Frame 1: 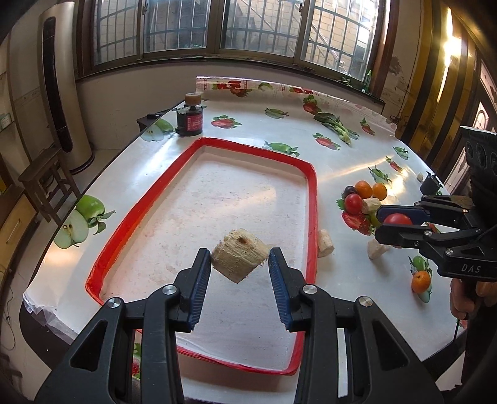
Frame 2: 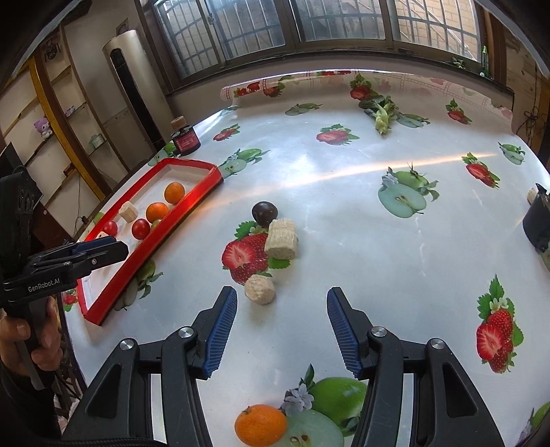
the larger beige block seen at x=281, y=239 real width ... 3 cm
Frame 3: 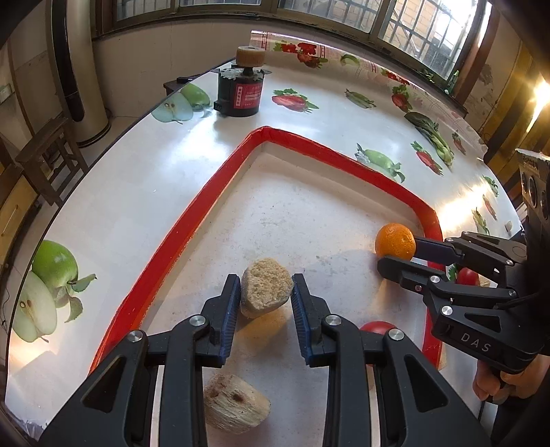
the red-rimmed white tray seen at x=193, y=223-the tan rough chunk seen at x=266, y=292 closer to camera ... The tan rough chunk
